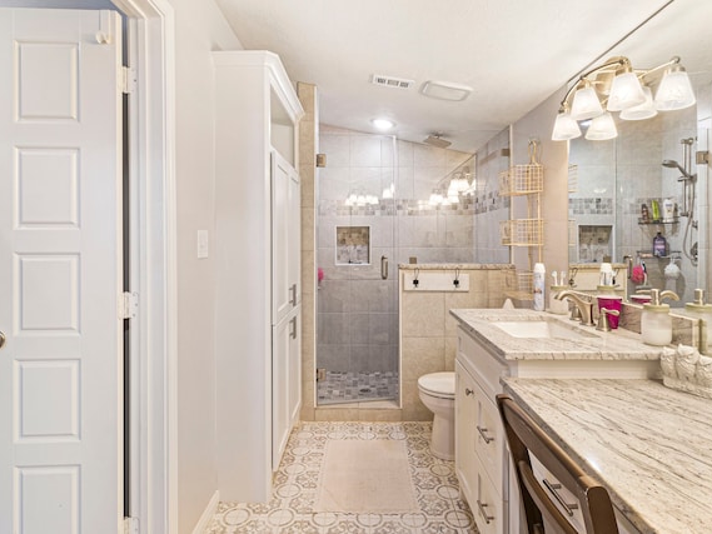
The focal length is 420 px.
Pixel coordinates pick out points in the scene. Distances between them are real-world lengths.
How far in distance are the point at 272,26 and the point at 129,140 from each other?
1.12 metres

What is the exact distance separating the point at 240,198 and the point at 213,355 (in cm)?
74

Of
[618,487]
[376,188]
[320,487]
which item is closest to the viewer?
[618,487]

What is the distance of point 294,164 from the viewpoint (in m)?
2.76

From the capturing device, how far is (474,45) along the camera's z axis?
6.76ft

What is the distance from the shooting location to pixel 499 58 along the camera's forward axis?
2140mm

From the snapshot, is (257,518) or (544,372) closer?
(544,372)

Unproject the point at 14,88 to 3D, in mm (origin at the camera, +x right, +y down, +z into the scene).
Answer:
(-1117, -585, 1346)

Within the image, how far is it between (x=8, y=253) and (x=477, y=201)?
292cm

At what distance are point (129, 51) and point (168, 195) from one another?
511 millimetres

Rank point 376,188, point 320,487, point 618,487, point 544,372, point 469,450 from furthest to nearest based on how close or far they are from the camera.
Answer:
point 376,188 → point 320,487 → point 469,450 → point 544,372 → point 618,487

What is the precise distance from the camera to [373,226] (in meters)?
3.41

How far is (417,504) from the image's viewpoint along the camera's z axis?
6.57 ft

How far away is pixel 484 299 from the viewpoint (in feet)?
9.71

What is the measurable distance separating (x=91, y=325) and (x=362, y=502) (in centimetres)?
146

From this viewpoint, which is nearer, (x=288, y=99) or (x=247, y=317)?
(x=247, y=317)

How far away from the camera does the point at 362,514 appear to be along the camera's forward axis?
1.93m

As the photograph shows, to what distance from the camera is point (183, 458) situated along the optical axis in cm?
159

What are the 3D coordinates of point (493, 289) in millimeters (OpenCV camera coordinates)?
(965, 158, 2961)

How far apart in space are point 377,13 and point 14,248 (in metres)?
1.73

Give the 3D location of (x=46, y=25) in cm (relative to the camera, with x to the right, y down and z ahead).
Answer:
(-102, -79, 136)

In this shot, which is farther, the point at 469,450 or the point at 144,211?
the point at 469,450

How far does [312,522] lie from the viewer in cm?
186
